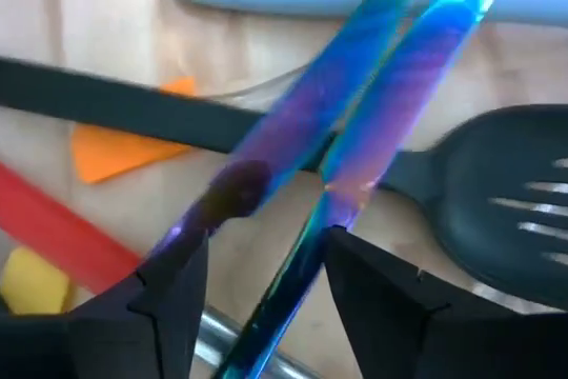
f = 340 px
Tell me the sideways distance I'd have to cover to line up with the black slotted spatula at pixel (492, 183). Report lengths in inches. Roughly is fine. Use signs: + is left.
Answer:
-3
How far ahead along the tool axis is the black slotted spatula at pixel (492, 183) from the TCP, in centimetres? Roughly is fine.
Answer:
3
